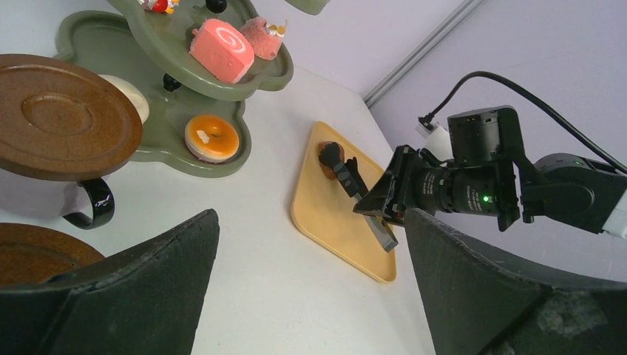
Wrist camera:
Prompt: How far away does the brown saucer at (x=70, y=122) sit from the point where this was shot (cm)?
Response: 23.2

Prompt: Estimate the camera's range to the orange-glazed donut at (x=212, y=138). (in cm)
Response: 40.8

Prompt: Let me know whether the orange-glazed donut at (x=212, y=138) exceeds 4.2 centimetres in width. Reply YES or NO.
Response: YES

